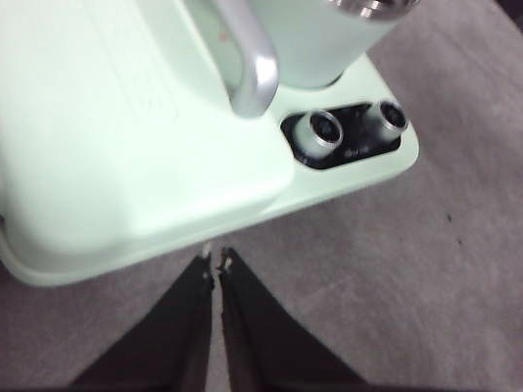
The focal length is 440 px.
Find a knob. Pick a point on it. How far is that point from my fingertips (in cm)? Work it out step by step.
Where the fingertips would meet: pixel (220, 264), depth ≈ 12.3 cm
Knob: pixel (319, 134), depth ≈ 31.8 cm
Forward = object depth − fingertip depth = 31.8 − 12.3 = 19.5 cm
Right of the fingertips ≈ 7.3 cm
Down from the fingertips ≈ -4.6 cm
Total distance = √(forward² + right² + down²) = √(19.5² + 7.3² + (-4.6)²) = 21.3 cm
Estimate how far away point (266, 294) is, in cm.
9.3
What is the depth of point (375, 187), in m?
0.431
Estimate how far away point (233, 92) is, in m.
0.277
